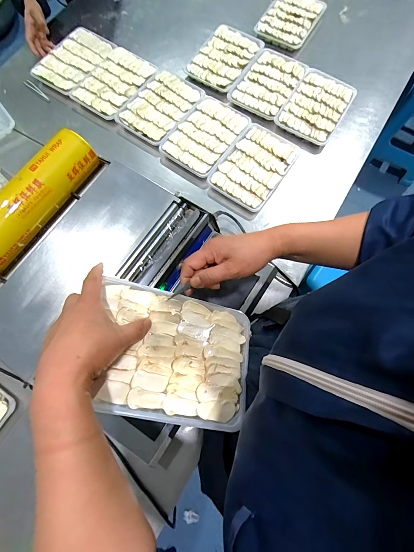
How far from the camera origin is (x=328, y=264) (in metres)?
0.39

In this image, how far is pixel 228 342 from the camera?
0.38m

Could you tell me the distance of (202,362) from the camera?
0.36 meters

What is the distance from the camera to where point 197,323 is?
378 mm

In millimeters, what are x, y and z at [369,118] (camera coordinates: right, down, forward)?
(476, -463, 808)

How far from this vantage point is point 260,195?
0.69 meters

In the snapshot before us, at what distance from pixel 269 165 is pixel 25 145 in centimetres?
69.3

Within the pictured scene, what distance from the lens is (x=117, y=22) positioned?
92.3 centimetres

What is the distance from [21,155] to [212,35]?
2.258 feet

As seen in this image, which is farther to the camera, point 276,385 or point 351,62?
point 351,62

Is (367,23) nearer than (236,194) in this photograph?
No

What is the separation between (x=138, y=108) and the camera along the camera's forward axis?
76.6cm

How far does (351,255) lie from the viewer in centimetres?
36.7

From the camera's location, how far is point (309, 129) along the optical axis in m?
0.74

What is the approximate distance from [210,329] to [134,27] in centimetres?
106.4

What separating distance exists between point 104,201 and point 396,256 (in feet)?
1.85

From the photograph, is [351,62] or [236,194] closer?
[236,194]

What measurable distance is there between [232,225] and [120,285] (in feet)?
1.31

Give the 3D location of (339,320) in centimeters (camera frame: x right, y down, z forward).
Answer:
(9.9, 3.3, 20.7)

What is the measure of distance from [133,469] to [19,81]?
1104 millimetres

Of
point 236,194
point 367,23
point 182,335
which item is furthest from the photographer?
point 367,23

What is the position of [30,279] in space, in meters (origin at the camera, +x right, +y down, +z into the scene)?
(-0.366, 0.007, 0.571)

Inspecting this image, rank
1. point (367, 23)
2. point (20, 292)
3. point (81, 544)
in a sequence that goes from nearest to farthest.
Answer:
1. point (81, 544)
2. point (20, 292)
3. point (367, 23)
